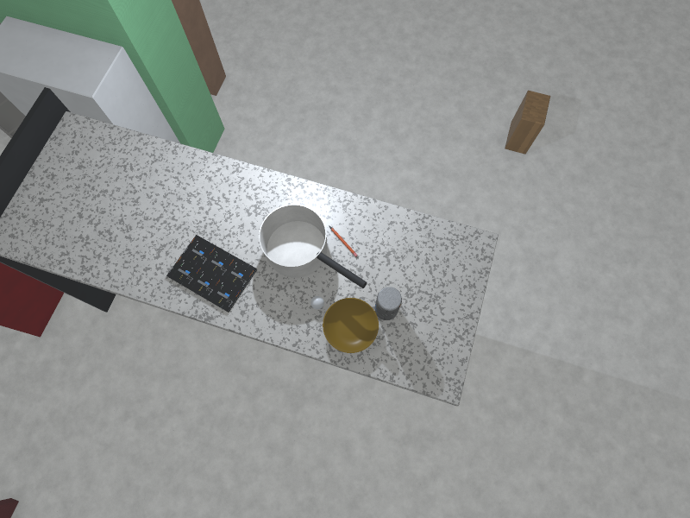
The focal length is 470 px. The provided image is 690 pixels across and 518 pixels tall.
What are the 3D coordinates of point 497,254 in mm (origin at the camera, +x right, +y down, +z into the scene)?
(770, -24, 2397)

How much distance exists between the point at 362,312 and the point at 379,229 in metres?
0.284

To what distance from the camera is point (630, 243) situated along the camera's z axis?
7.910 feet

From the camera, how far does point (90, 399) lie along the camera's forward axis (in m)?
2.176

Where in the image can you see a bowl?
[350,325]

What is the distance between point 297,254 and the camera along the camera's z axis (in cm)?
149.7

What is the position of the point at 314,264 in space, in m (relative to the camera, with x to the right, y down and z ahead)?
(-0.092, 0.017, 1.421)

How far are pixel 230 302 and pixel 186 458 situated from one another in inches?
41.34

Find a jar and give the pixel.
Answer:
(388, 303)

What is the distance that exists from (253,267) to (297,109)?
1.507m

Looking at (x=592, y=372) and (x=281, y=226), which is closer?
(x=281, y=226)

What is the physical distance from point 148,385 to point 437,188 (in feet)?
5.682

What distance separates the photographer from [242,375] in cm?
220.7

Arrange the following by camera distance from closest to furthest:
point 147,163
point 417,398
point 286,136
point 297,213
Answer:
point 297,213, point 147,163, point 417,398, point 286,136

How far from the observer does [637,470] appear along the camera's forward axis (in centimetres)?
205.8

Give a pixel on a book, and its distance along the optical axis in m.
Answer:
[212, 273], 1.472 m

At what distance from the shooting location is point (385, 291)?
1320 millimetres

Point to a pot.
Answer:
(298, 243)

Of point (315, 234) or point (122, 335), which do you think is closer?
point (315, 234)

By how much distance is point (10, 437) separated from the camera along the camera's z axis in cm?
212.4

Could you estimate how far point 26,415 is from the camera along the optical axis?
2.155 metres
